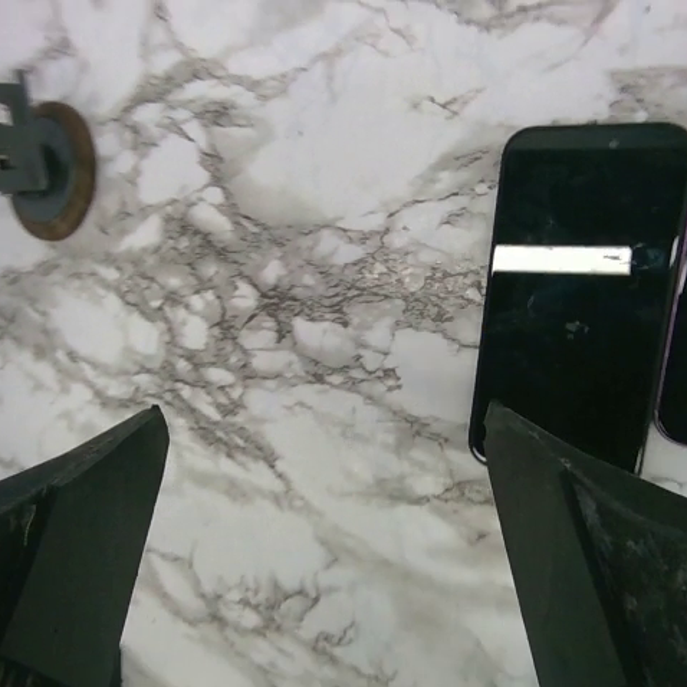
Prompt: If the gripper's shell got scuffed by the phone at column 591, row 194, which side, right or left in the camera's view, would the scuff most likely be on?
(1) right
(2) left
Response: 1

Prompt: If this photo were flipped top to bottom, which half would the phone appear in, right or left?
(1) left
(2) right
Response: 2

